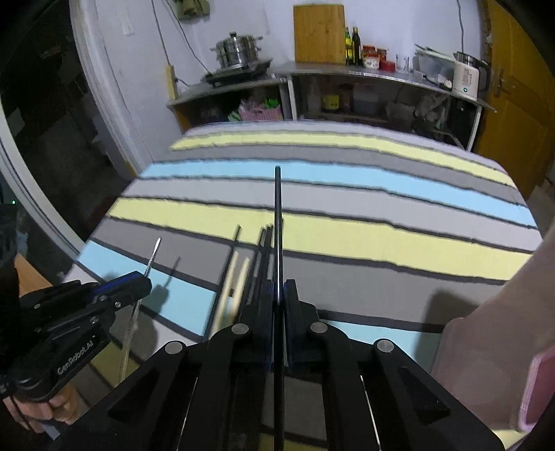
- the surface at (310, 326) depth: 7.4 cm
- sensor-to-surface at (382, 294) distance: 14.0 cm
- the surface at (443, 330) distance from lens: 11.0 cm
- depth at the surface at (361, 204): 19.8 cm
- depth to the surface at (156, 107): 84.1 cm
- the surface at (265, 329) depth (from camera): 7.5 cm
- the surface at (441, 114) z-depth: 77.3 cm
